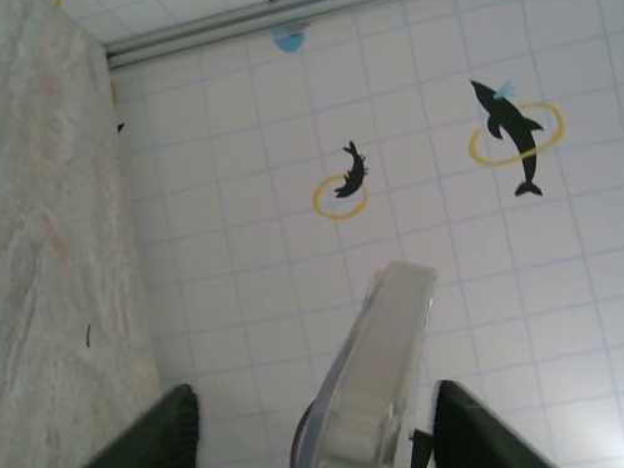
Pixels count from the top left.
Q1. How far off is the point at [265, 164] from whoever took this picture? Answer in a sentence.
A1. I'd estimate 75.0cm.

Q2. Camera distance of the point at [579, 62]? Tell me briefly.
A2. 70.5cm or so.

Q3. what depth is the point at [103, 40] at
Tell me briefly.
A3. Close to 74.4cm.

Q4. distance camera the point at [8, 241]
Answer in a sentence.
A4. Its depth is about 44.0cm.

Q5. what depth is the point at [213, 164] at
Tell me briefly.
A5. Depth: 75.9cm.

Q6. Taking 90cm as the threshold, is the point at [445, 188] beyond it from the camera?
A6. no

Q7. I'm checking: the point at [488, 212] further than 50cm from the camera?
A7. yes

